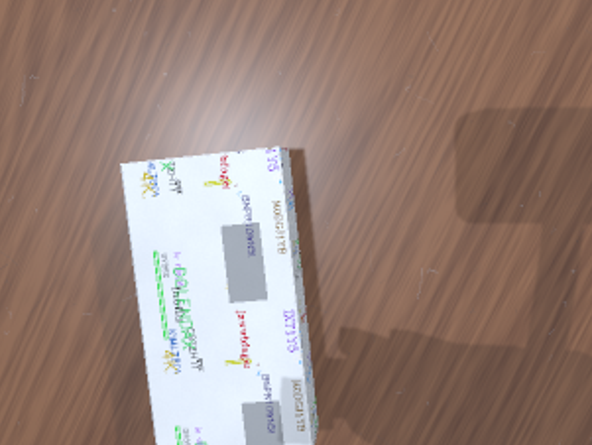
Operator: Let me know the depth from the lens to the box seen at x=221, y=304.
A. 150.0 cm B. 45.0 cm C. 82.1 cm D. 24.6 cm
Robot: D
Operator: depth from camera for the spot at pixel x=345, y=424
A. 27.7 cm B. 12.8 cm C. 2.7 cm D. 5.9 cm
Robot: A
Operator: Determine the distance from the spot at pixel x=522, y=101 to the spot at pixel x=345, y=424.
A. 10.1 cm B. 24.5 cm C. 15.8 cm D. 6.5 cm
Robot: C
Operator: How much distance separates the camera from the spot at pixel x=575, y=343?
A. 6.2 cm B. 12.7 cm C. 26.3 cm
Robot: C
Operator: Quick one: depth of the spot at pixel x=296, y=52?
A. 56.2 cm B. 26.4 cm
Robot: B
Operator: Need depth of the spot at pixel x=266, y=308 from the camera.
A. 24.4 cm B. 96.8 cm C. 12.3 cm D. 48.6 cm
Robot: A
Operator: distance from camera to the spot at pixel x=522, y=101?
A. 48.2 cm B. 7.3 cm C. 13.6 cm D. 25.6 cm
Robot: D
